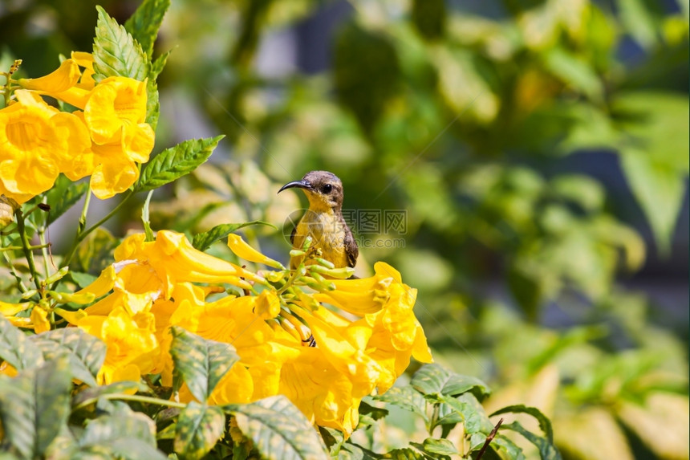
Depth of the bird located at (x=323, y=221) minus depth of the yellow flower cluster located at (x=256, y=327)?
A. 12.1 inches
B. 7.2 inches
B
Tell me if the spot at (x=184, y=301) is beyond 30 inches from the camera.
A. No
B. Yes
A
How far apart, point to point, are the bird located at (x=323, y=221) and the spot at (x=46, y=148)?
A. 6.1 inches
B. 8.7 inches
B
